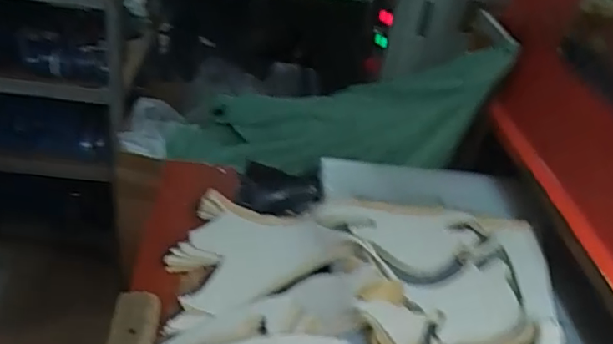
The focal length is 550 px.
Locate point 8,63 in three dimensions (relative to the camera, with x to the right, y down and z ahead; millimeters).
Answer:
(-788, -288, 1446)

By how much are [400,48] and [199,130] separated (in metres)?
0.60

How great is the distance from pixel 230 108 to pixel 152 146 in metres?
0.52

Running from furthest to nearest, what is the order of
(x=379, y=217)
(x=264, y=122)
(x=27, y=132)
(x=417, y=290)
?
(x=27, y=132), (x=264, y=122), (x=379, y=217), (x=417, y=290)

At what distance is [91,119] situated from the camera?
1.58 metres

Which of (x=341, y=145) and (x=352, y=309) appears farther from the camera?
(x=341, y=145)

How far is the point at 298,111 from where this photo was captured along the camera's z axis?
995 mm

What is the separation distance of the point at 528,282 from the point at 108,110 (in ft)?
4.10

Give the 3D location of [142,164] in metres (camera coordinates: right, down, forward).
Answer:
(-0.466, -0.020, 1.553)

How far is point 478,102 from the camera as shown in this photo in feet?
2.84

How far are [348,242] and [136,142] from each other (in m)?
1.03

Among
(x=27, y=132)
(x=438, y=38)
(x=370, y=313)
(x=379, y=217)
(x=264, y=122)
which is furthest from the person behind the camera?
(x=27, y=132)

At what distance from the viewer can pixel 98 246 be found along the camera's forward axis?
5.659 feet

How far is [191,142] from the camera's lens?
1.14 m

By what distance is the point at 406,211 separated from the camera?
76.6 centimetres

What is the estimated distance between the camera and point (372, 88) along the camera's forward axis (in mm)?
958

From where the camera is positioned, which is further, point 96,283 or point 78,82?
point 96,283

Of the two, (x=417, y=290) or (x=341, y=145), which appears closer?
(x=417, y=290)

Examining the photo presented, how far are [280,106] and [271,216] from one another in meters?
0.31

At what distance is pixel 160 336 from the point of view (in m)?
0.56

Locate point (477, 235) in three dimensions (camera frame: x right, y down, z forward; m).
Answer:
(0.229, 0.086, 0.734)

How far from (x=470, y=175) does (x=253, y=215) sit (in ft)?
1.20

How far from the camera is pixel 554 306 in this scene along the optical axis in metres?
0.68
